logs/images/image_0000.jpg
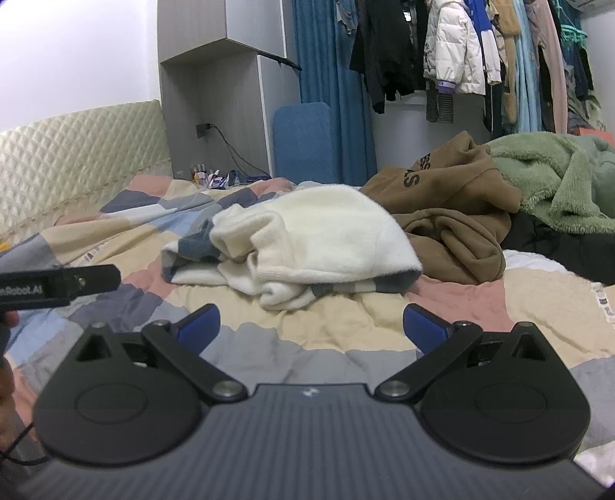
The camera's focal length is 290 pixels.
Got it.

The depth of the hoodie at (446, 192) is 0.530 m.
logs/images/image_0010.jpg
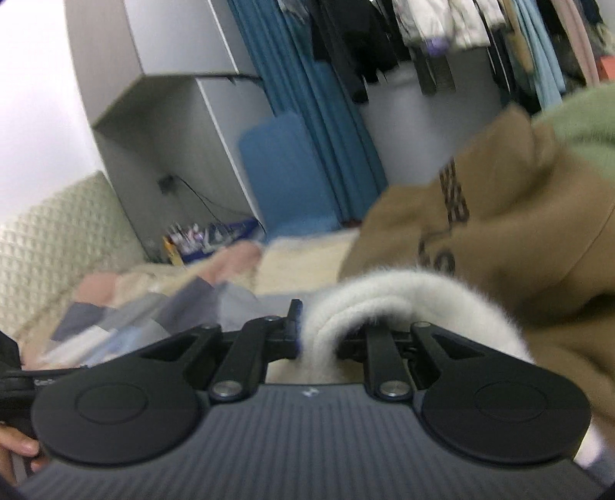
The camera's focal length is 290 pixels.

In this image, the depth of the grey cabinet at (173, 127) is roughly 1.497 m.
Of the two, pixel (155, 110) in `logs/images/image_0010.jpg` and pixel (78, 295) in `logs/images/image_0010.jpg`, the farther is pixel (155, 110) in `logs/images/image_0010.jpg`.
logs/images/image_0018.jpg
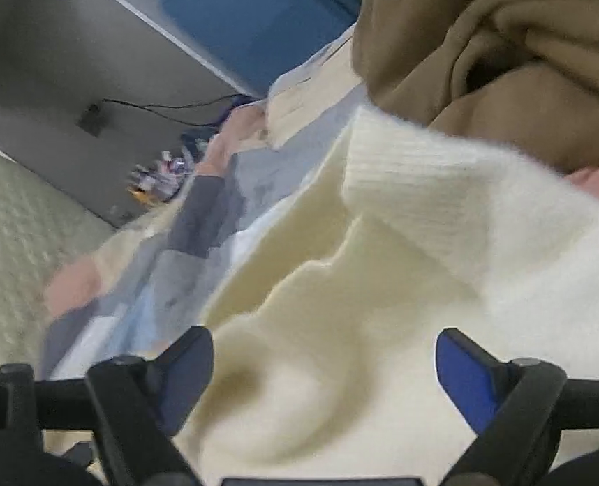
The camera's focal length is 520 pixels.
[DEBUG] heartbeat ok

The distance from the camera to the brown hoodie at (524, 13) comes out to 0.310 m.
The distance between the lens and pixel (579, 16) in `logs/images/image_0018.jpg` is 0.273 m.
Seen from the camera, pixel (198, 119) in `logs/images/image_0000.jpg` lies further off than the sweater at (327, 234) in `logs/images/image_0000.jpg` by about 1.379 m.
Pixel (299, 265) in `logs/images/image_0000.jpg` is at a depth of 0.433 m.
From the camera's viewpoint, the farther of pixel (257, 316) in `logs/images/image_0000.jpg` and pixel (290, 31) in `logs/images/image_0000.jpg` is pixel (290, 31) in `logs/images/image_0000.jpg`.
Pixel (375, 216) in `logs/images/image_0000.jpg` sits 0.466 m from the camera.
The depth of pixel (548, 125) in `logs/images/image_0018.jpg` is 0.307 m.
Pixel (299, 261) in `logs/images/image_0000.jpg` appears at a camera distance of 0.439 m.
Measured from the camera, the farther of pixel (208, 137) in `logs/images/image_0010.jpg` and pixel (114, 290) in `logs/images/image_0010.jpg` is pixel (208, 137) in `logs/images/image_0010.jpg`.
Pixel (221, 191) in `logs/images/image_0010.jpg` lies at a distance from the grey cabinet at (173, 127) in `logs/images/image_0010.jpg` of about 0.516 m.
